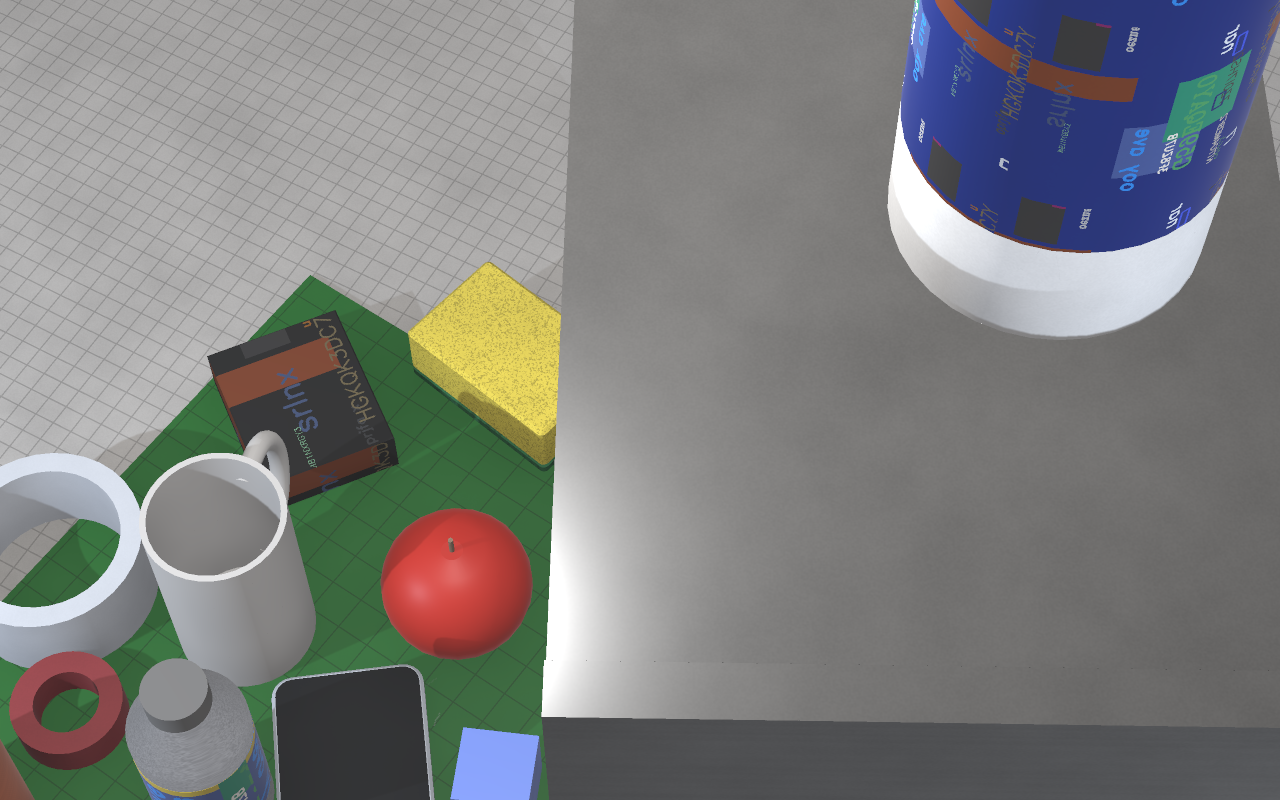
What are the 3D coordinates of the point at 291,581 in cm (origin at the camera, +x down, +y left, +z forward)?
(8.6, 16.5, 110.9)

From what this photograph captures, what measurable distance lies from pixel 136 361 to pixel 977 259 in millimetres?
744

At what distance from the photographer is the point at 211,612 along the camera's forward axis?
1.088 m

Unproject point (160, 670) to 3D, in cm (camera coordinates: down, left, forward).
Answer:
(11.9, 21.1, 102.9)

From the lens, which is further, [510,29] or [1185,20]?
[510,29]

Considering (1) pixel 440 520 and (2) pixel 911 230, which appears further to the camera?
(1) pixel 440 520

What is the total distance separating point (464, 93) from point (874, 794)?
2.689 feet

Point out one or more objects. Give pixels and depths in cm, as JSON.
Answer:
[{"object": "box", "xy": [307, 404], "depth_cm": 121.1}, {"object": "bottle", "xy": [195, 737], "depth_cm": 103.2}]

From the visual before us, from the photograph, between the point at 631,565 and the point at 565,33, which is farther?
the point at 565,33

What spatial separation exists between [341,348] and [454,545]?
161mm

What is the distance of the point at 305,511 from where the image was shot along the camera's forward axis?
3.966 feet

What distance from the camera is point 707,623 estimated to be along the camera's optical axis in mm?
584

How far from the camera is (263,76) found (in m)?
1.367

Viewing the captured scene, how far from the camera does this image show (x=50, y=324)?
4.182 feet

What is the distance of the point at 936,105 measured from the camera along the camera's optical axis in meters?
0.582

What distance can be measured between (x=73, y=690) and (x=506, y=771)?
228 millimetres

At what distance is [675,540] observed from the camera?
0.596m

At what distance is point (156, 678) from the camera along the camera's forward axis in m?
1.027
